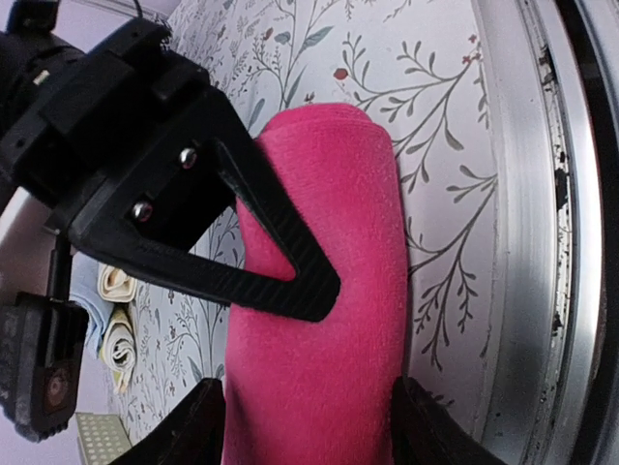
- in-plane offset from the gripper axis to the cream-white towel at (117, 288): left by 25.2 cm, down by 15.0 cm
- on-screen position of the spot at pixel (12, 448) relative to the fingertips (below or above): below
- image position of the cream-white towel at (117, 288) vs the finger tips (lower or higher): higher
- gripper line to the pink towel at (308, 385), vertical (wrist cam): up by 0.2 cm
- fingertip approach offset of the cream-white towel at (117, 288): 24.9 cm
